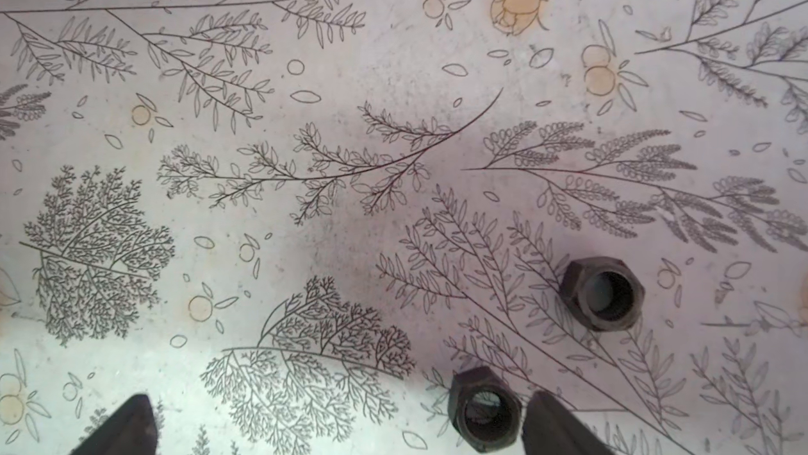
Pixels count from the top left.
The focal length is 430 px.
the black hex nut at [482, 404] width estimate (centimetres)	2.2
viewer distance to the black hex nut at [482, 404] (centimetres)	14.9
